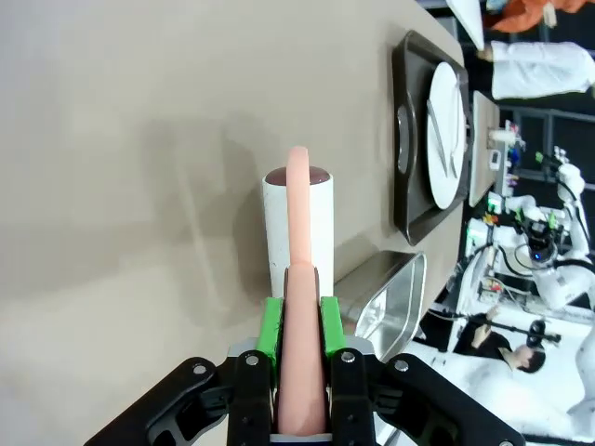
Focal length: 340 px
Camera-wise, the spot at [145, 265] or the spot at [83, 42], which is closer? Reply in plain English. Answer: The spot at [145, 265] and the spot at [83, 42] differ in depth, and the closer of them is the spot at [83, 42].
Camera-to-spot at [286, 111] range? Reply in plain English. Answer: Along the camera's viewing axis, the spot at [286, 111] is 24.6 cm out.
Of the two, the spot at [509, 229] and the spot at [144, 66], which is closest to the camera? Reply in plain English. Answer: Checking the spot at [509, 229] against the spot at [144, 66], the one with less depth is the spot at [144, 66].
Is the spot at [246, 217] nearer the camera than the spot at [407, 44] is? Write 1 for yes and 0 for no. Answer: 1
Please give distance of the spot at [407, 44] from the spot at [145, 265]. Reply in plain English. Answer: A string stretched from the spot at [407, 44] to the spot at [145, 265] would measure 39.8 cm.
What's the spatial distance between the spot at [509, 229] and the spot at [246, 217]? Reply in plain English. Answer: The actual distance between the spot at [509, 229] and the spot at [246, 217] is close to 180.3 cm.
